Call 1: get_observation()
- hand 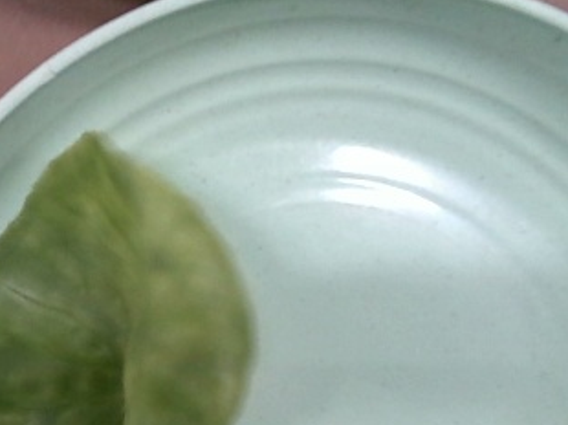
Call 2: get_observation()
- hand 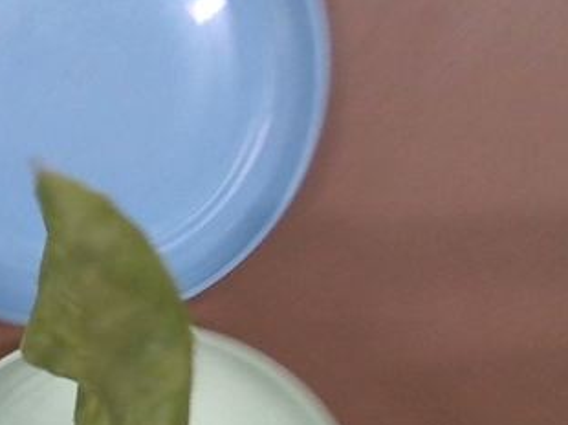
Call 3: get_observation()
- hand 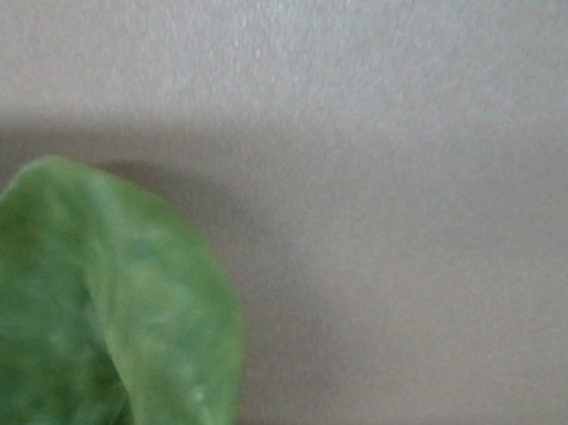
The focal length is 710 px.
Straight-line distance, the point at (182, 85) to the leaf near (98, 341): six centimetres.
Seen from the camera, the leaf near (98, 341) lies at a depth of fifteen centimetres.
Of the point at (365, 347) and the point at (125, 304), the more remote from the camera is the point at (365, 347).
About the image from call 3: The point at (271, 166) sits sixteen centimetres from the camera.
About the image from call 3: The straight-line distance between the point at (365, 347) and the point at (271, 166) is five centimetres.
